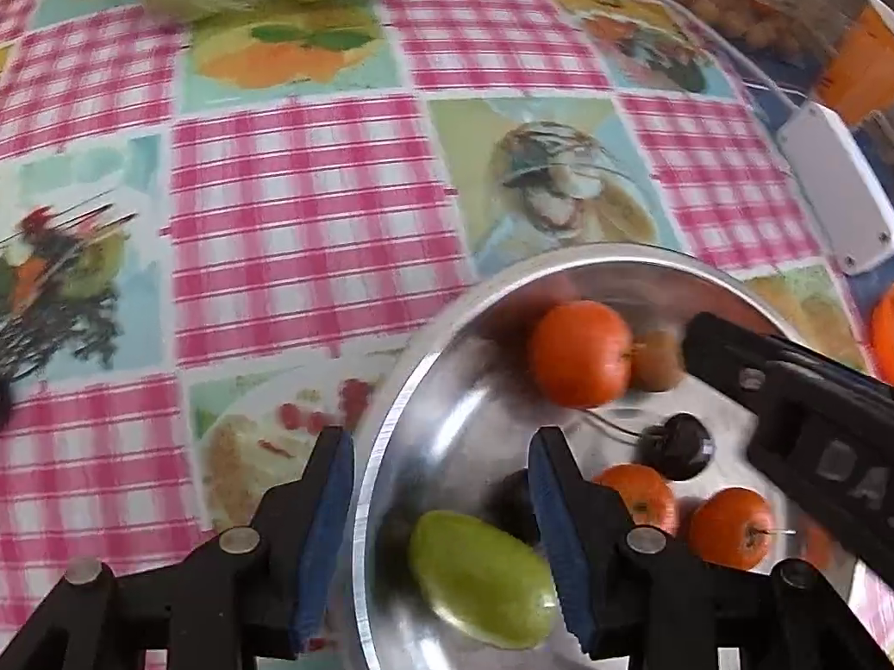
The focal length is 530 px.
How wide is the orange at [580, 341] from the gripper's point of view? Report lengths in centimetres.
4 cm
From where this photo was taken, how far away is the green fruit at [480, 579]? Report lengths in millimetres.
146 mm
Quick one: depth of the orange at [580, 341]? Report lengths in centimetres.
18 cm
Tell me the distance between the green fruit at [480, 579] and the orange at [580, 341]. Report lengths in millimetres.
89 mm
